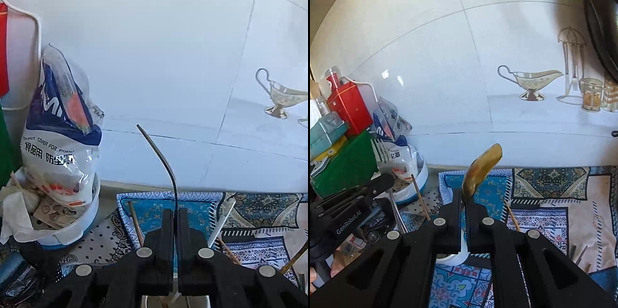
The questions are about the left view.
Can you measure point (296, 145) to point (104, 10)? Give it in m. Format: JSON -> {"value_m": 0.434}
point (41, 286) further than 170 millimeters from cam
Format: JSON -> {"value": true}
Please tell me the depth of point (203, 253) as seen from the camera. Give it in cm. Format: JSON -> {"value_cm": 7.3}
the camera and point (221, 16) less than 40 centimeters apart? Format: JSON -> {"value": true}
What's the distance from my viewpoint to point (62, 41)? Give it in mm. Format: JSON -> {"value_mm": 258}
